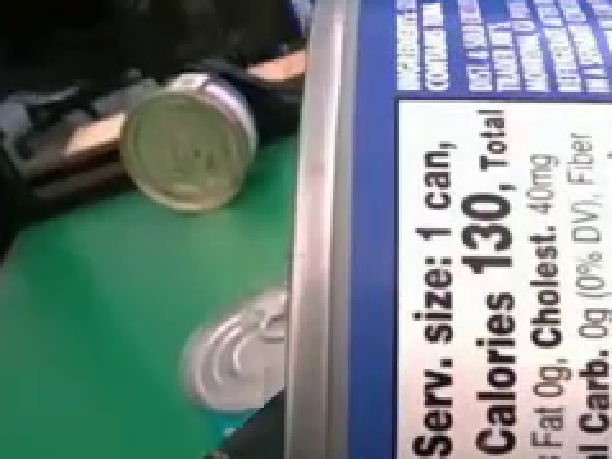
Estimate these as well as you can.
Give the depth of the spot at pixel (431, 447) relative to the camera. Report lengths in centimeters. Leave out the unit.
5.3

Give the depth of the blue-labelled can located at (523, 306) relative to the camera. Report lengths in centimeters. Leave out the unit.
5.4

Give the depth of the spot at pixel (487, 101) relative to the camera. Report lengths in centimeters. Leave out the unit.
6.3

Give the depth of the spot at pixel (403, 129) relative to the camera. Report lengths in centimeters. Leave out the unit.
6.1

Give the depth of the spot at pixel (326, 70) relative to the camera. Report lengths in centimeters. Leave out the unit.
6.6

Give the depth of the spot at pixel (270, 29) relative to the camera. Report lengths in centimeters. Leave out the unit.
13.9

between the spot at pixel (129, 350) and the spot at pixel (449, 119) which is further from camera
spot at pixel (129, 350)

